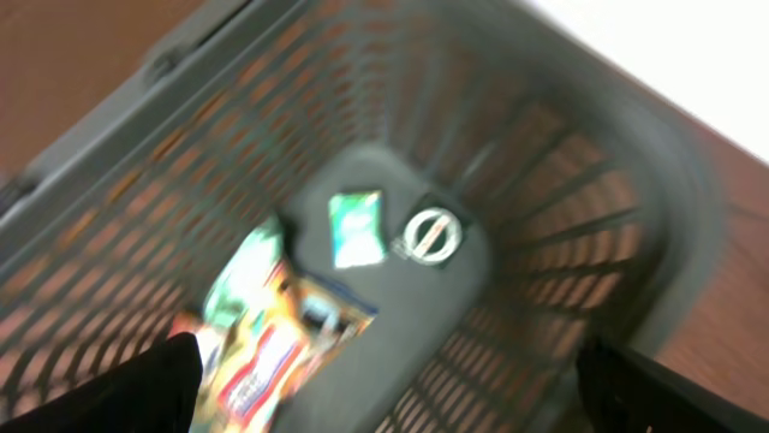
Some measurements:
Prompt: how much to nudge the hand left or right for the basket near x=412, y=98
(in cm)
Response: 2 to the right

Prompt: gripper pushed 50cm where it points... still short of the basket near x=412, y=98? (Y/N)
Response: N

